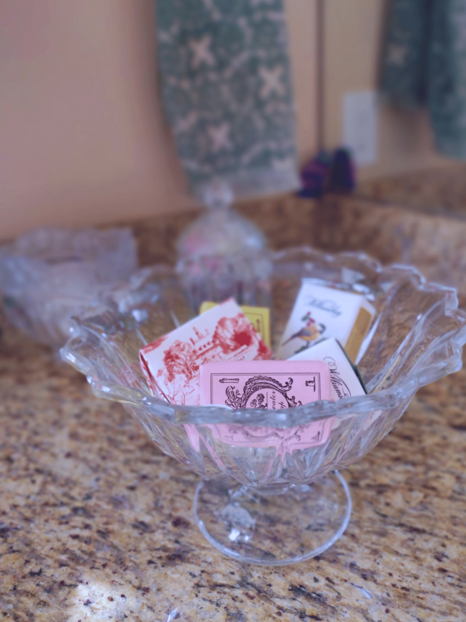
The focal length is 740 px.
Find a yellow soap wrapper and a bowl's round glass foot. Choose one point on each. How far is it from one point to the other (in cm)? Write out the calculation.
Yellow soap wrapper: pixel (252, 316), depth ≈ 54.3 cm
Bowl's round glass foot: pixel (273, 518), depth ≈ 49.5 cm
Offset in the image plane ≈ 13.6 cm
Depth offset = 54.3 - 49.5 = 4.8 cm
Total distance = sqrt(offset in the image plane^2 + depth offset^2) = sqrt(13.6^2 + 4.8^2) = 14.4 cm
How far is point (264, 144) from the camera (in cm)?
78.8
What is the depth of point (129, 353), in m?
0.515
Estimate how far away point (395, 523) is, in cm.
48.4
